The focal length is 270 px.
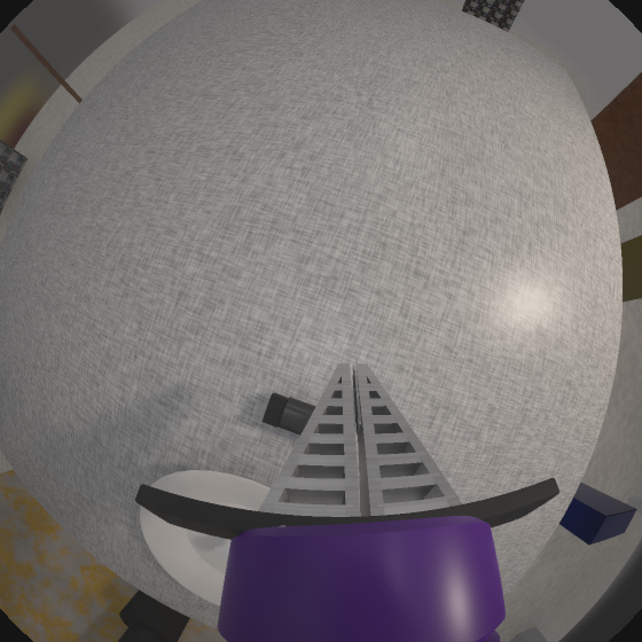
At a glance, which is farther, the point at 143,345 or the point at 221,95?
the point at 221,95

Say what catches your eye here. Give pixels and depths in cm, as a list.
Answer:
- plug [288, 413]: 15.5 cm
- cap [222, 548]: 13.9 cm

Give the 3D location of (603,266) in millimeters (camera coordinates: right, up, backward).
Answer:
(317, 61, -175)

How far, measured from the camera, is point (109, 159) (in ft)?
0.65

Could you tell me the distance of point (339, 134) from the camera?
0.19 metres

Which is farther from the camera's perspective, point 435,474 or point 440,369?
point 440,369

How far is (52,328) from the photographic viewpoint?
0.590 feet

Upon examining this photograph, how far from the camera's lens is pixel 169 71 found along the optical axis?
0.21 metres

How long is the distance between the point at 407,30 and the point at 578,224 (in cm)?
36.4

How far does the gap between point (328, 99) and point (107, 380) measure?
1.065 feet

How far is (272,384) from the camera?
0.17 metres

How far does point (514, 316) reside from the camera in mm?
173

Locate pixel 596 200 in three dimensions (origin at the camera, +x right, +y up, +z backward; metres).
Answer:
(0.349, 0.153, -0.183)

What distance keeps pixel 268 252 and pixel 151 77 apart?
365 millimetres

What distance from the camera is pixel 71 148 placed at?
20.5 cm

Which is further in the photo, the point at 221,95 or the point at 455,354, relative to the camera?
the point at 221,95

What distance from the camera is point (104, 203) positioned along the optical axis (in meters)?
0.19

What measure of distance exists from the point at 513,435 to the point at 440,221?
18.0 centimetres
